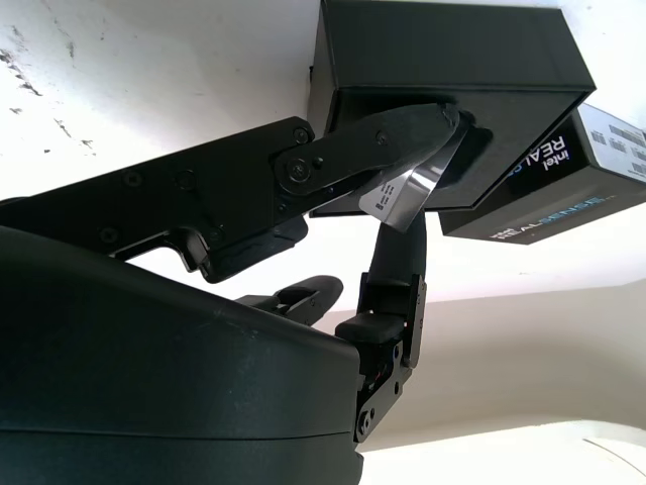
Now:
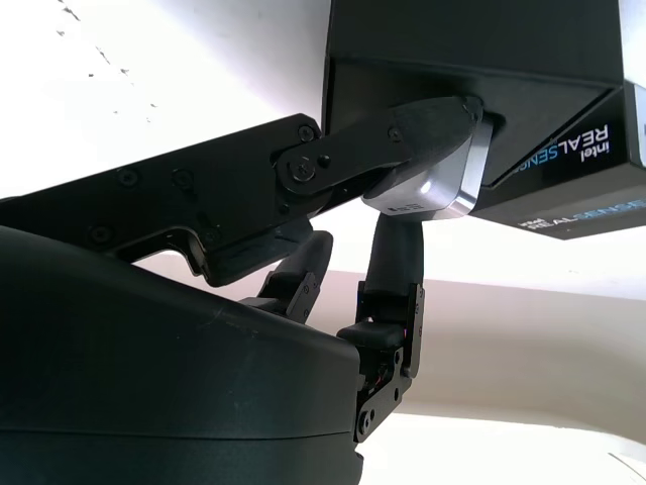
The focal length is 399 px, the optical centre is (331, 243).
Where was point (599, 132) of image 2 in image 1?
[555, 143]
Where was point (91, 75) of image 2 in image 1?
[47, 150]
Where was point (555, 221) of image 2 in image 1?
[522, 228]
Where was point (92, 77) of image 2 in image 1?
[48, 152]
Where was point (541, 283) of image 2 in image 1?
[495, 290]
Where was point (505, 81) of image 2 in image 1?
[495, 106]
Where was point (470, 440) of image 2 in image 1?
[460, 459]
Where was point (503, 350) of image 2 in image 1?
[470, 361]
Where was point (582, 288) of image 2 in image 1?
[531, 288]
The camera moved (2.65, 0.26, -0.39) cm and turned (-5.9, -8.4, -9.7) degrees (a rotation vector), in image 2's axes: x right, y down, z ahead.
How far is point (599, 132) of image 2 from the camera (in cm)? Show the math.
Same point in image 1: (555, 143)
Lens distortion: small
Without the rotation = (555, 143) rotated by (5.9, 8.4, 9.7) degrees = (668, 135)
Disparity in x = 668 - 599 = 69 px
Pixels from centre = 668 - 331 = 337 px
Depth = (focal length * move right - pixels from centre * move ahead) / disparity = (399 * 2.65 - 337 * (-0.39)) / 69 = (1057.35 - (-131.43)) / 69 = 1188.78 / 69 = 17.2 cm
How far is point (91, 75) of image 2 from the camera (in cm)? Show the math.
Same point in image 1: (47, 150)
Lens distortion: small
Without the rotation = (47, 150) rotated by (5.9, 8.4, 9.7) degrees = (141, 75)
Disparity in x = 141 - 91 = 50 px
Pixels from centre = 141 - 331 = -190 px
Depth = (focal length * move right - pixels from centre * move ahead) / disparity = (399 * 2.65 - (-190) * (-0.39)) / 50 = (1057.35 - 74.1) / 50 = 983.25 / 50 = 19.7 cm
